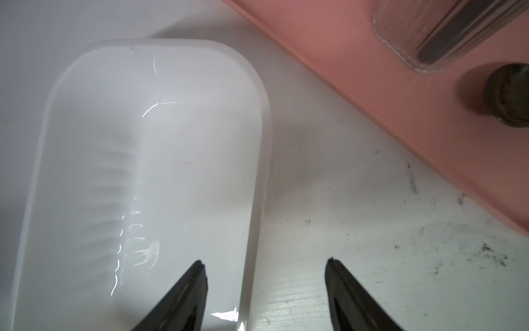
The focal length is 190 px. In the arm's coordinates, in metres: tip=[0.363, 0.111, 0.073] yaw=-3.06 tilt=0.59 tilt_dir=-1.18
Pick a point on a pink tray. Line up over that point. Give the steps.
Pink tray: at (476, 151)
Spot straight below the gripper: (280, 235)
Error right in the image ~ 0.142 m
Error up in the image ~ 0.064 m
Image right, in the arm's axes = (cos(yaw), sin(yaw)) = (cos(-3.06), sin(-3.06)) = (-0.997, -0.082)
Image up, in the arm's axes = (-sin(yaw), cos(yaw)) = (0.082, -0.997)
Move = error right * image right + error up * image up = 0.142 * (-0.997, -0.082) + 0.064 * (0.082, -0.997) = (-0.136, -0.075) m
Target = tip + move = (0.363, 0.111) + (-0.136, -0.075) = (0.227, 0.036) m
Length of the move = sqrt((-0.136)**2 + (-0.075)**2) = 0.155 m
Already lined up (within 0.02 m)? 0.155 >= 0.02, so no
